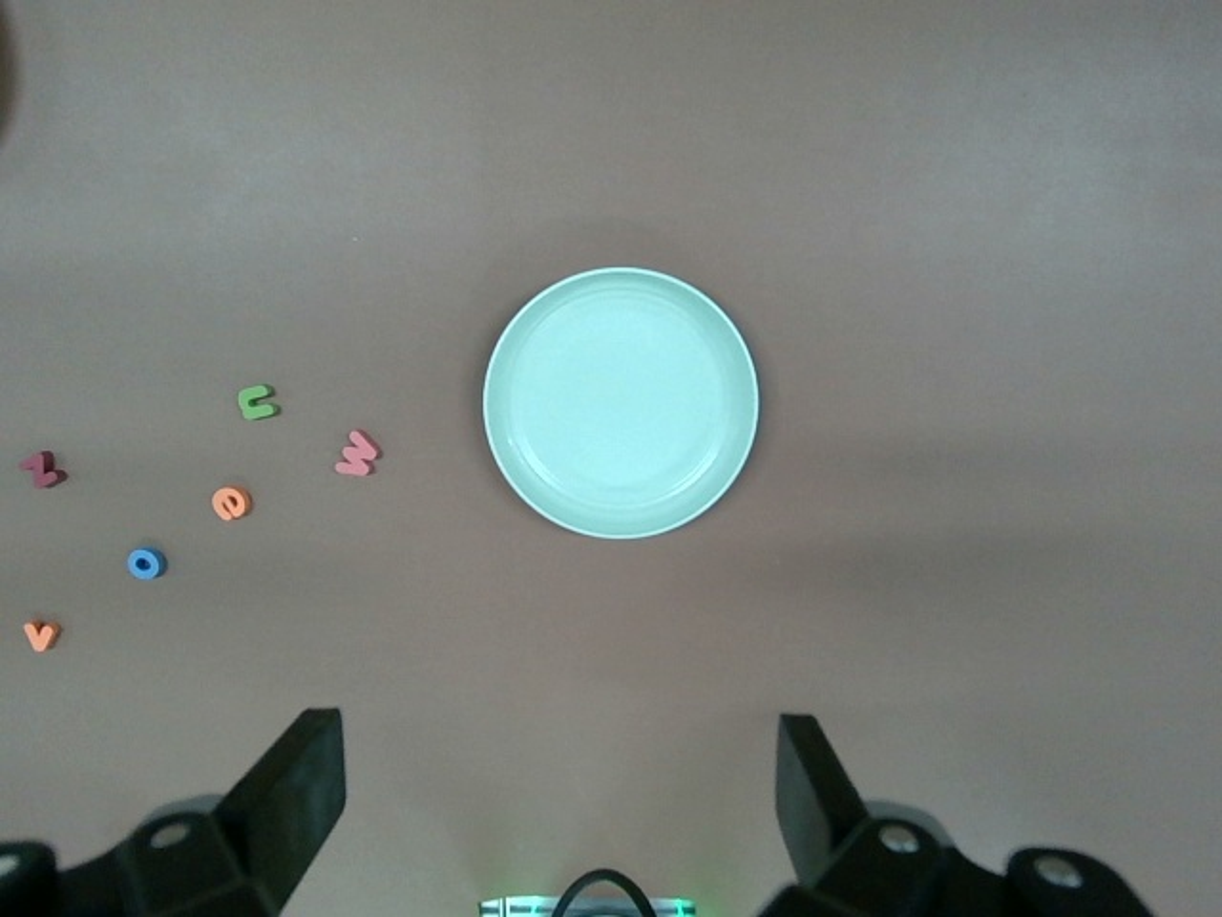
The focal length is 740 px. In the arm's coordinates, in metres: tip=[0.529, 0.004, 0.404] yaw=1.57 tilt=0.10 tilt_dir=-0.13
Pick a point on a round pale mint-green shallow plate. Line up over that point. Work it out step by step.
Round pale mint-green shallow plate: at (621, 392)
Spot straight below the gripper: (602, 425)
Offset right in the picture ~ 0.015 m
Offset up in the picture ~ 0.025 m
Picture right, in the arm's axes = (cos(yaw), sin(yaw)) = (cos(1.57), sin(1.57)) = (0.001, 1.000)
Picture up, in the arm's axes = (-sin(yaw), cos(yaw)) = (-1.000, 0.001)
Move = offset right * picture right + offset up * picture up = 0.015 * (0.001, 1.000) + 0.025 * (-1.000, 0.001) = (-0.025, 0.015) m
Goal = tip + move = (0.529, 0.004) + (-0.025, 0.015) = (0.504, 0.019) m
Distance to move = sqrt((-0.025)**2 + 0.015**2) = 0.029 m
Lined up already (within 0.02 m)? 0.029 >= 0.02, so no
